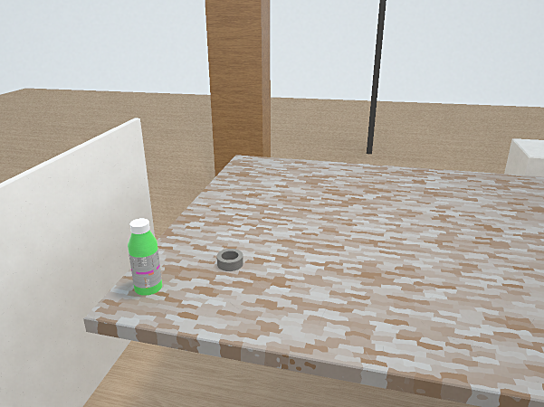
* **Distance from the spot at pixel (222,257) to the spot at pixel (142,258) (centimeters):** 16.6
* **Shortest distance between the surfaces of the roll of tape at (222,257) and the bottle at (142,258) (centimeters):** 10.6
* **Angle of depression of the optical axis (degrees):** 25
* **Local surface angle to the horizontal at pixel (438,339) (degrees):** 0
